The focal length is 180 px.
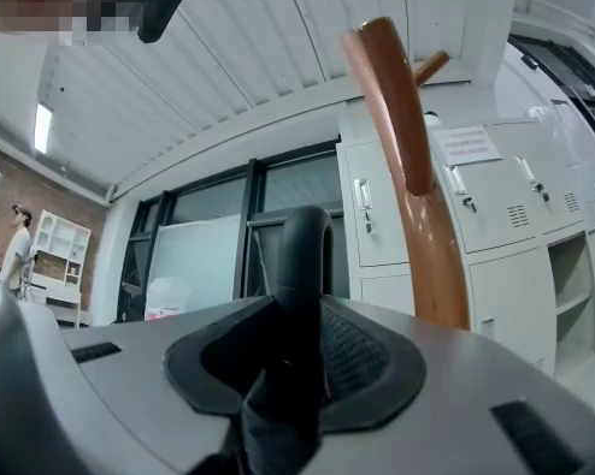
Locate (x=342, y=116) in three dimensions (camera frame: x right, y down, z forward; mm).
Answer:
(351, -915, 1171)

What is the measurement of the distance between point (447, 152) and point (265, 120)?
1.456m

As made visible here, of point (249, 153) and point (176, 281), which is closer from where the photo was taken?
point (176, 281)

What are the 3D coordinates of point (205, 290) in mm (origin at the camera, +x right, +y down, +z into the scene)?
(-879, 530, 1654)

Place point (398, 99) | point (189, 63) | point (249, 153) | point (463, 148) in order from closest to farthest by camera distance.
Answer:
1. point (398, 99)
2. point (463, 148)
3. point (189, 63)
4. point (249, 153)

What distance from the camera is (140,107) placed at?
4.108ft

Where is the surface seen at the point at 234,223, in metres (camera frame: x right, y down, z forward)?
(-0.615, -0.131, 1.716)

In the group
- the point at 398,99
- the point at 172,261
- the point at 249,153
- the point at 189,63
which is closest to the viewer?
the point at 398,99

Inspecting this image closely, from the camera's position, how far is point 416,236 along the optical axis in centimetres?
10.8

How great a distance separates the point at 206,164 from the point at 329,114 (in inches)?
57.36

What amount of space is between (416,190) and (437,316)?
0.258ft

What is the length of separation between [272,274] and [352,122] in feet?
4.547

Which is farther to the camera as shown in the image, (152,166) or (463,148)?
(152,166)

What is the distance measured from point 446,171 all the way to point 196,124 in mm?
2205

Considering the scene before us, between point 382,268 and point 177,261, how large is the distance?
219.1 cm

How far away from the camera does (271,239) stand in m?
1.548

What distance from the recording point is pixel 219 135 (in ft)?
5.257

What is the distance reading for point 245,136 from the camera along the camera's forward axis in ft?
4.981

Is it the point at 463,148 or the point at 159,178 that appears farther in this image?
the point at 159,178

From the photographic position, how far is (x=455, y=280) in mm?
90

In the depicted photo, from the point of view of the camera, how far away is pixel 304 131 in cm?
142.3

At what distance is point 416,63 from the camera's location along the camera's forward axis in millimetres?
912

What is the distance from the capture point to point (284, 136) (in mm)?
1480
